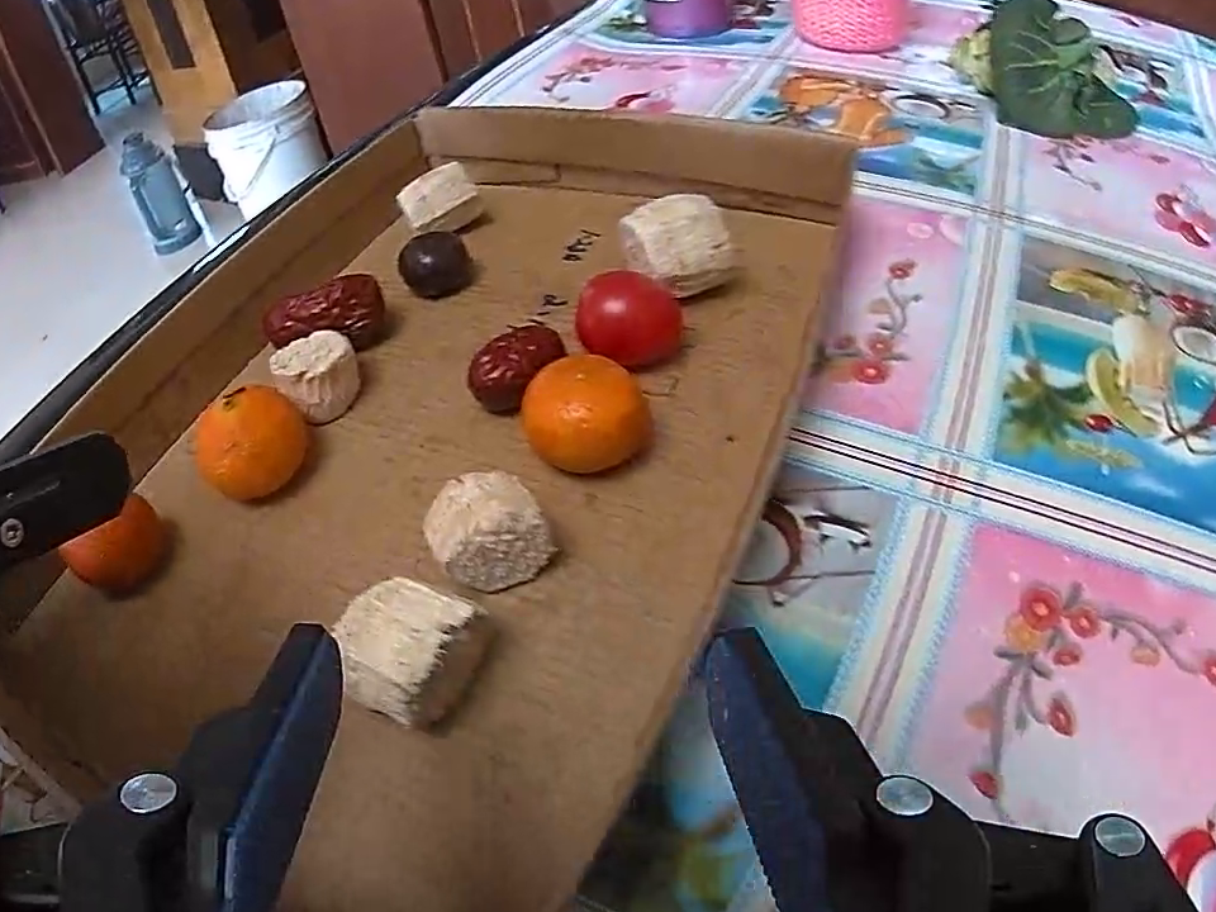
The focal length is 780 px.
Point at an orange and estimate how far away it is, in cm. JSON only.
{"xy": [584, 412], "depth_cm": 20.0}
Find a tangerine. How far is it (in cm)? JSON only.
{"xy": [120, 555], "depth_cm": 20.6}
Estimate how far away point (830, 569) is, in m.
0.182
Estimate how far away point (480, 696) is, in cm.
17.4
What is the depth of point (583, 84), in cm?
43.4
